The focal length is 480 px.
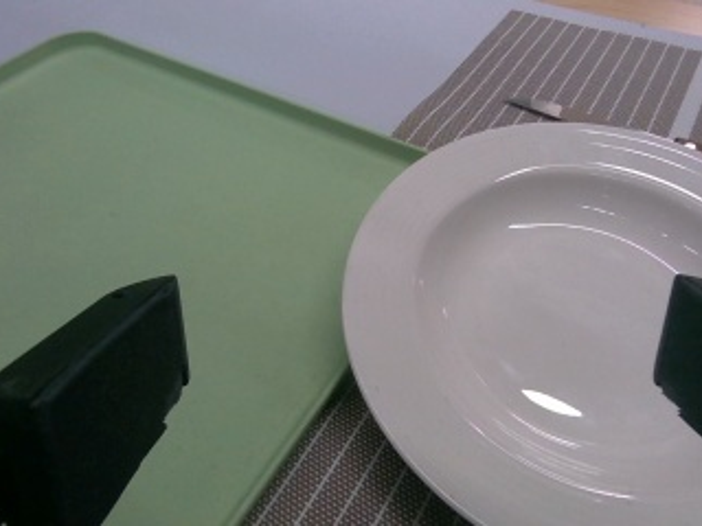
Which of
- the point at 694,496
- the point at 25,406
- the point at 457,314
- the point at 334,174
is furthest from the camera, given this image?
the point at 334,174

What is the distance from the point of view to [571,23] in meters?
0.379

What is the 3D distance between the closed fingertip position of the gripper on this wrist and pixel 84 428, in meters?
0.071

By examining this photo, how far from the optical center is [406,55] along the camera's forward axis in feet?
1.213

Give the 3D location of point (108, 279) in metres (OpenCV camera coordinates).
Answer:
(-0.130, 0.009, 0.263)

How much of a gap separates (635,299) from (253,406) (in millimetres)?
183

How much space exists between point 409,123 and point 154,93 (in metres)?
0.196

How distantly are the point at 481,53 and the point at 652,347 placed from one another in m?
0.257

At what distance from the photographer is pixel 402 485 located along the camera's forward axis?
0.619ft

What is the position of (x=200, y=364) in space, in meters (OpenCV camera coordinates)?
(-0.071, 0.048, 0.228)

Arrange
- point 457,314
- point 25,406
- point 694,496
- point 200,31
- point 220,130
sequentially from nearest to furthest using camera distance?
point 25,406 < point 694,496 < point 457,314 < point 220,130 < point 200,31

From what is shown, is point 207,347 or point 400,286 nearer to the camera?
point 400,286

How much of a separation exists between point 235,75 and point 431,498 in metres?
0.325

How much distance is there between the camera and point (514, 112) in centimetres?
31.7

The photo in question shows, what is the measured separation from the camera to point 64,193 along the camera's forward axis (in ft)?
1.005

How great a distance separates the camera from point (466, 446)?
0.563 ft

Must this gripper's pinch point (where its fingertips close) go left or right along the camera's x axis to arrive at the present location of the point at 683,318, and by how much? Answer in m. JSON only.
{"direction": "right", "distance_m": 0.045}

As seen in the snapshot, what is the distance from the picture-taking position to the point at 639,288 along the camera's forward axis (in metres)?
0.221

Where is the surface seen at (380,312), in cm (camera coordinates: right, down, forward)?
(1.3, 2.1, 20.4)

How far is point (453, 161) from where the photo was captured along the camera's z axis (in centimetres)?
24.7

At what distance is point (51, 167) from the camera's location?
323 millimetres

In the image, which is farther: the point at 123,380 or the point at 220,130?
the point at 220,130

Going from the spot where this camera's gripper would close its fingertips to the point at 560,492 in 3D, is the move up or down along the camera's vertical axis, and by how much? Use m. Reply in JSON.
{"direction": "down", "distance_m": 0.073}

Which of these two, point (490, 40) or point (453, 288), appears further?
point (490, 40)

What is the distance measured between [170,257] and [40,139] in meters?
0.161

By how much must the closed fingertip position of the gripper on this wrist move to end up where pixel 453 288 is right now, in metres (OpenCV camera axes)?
(0.034, 0.006, 0.113)

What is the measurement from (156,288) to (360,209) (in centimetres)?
20.0
